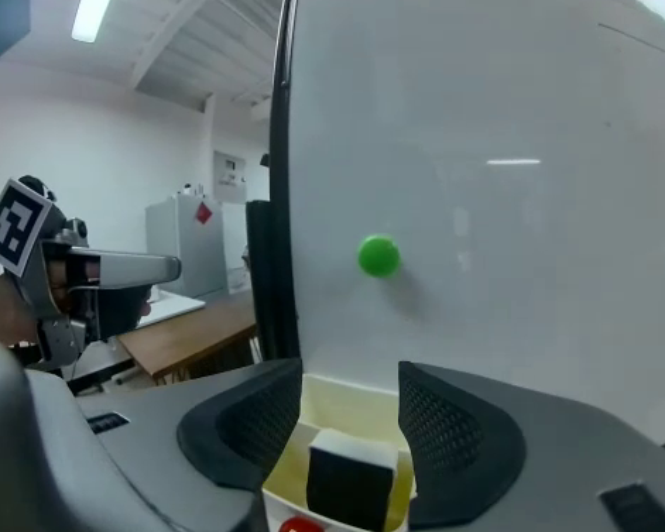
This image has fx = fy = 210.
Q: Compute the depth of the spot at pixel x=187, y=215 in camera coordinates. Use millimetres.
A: Approximately 1823 millimetres.
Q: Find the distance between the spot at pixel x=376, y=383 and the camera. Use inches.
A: Approximately 6.9 inches.
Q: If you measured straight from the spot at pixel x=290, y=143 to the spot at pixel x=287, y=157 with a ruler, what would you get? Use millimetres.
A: Approximately 14 millimetres.
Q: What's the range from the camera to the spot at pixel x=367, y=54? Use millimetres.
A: Approximately 135 millimetres.
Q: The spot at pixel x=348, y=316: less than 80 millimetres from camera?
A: No.
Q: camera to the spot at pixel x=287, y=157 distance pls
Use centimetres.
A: Approximately 17.9 centimetres.
